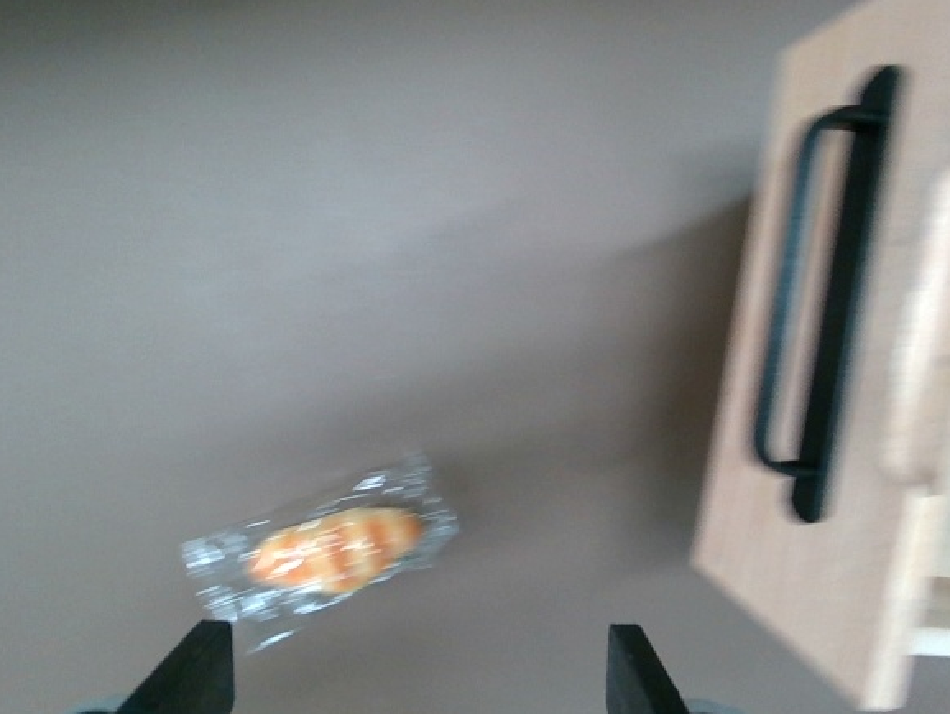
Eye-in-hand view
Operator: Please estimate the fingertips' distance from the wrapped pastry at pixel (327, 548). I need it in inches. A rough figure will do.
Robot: About 13 in
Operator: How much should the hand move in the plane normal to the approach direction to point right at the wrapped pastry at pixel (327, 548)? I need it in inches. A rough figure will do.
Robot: Left: 4 in; down: 5 in
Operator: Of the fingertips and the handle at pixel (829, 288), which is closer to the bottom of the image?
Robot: The fingertips
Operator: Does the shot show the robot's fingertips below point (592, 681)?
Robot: No
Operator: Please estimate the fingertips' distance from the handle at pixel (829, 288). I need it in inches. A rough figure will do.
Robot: About 10 in
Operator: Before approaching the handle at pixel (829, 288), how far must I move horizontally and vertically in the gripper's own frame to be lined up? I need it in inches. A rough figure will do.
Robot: Right: 8 in; up: 3 in
